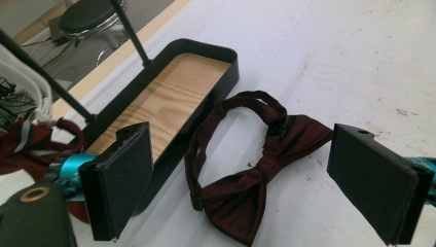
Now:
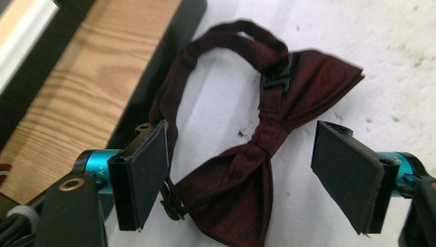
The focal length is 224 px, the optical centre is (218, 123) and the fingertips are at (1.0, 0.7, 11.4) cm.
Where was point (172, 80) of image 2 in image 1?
[208, 123]
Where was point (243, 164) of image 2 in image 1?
[247, 180]
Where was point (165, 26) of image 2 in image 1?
[209, 88]
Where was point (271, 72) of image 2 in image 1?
[274, 125]
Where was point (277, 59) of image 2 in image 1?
[278, 117]
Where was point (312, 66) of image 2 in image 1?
[302, 125]
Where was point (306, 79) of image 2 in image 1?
[297, 133]
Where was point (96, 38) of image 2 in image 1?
[161, 89]
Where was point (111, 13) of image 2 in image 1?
[174, 75]
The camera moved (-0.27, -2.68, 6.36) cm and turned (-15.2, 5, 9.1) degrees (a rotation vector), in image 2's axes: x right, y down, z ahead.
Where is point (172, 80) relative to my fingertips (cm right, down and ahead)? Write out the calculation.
In image 1: (208, 123)
Lens distortion: small
Corrected for the turn = (208, 123) rotated by (15.2, -5, -9.1) degrees = (183, 65)
Disparity in y = 65 - 80 = -15 px
Pixels from centre = 65 - 123 = -58 px
Depth = (focal length * move down - pixels from centre * move ahead) / disparity = (224 * (-2.68) - (-58) * 6.36) / (-15) = (-600.32 - (-368.88)) / (-15) = -231.44 / (-15) = 15.4 cm
Right of the camera = (x - centre x) * depth / focal length = (172 - 218) * 15.4 / 224 = -3.2 cm
Down from the camera = (y - centre y) * depth / focal length = (80 - 123) * 15.4 / 224 = -3.0 cm
Offset = (right, down, depth) - fingertips = (-3.2, -3.0, 15.4) - (1.0, 0.7, 11.4) = (-4.2, -3.7, 4.0) cm
Between the fingers? no
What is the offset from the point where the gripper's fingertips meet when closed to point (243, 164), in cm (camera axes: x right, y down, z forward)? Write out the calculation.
In image 1: (247, 180)
Lens distortion: small
Corrected for the turn = (247, 180) rotated by (15.2, -5, -9.1) degrees = (230, 116)
Disparity in y = 116 - 164 = -48 px
Pixels from centre = 116 - 123 = -7 px
Depth = (focal length * move down - pixels from centre * move ahead) / disparity = (224 * (-2.68) - (-7) * 6.36) / (-48) = (-600.32 - (-44.52)) / (-48) = -555.8 / (-48) = 11.6 cm
Right of the camera = (x - centre x) * depth / focal length = (243 - 218) * 11.6 / 224 = 1.3 cm
Down from the camera = (y - centre y) * depth / focal length = (164 - 123) * 11.6 / 224 = 2.1 cm
Offset = (right, down, depth) - fingertips = (1.3, 2.1, 11.6) - (1.0, 0.7, 11.4) = (0.3, 1.4, 0.2) cm
Between the fingers? maybe
